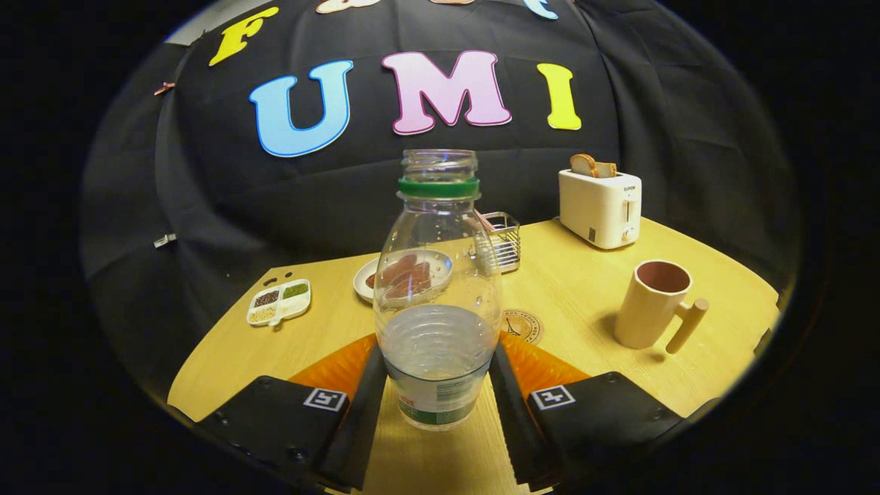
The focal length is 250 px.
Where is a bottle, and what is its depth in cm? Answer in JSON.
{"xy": [437, 274], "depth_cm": 8.7}
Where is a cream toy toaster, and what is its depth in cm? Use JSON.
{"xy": [598, 198], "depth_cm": 41.1}
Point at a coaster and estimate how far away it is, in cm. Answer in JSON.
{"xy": [521, 323], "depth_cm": 28.5}
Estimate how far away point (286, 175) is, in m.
0.543
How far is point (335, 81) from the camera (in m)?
0.496
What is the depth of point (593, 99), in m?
0.704
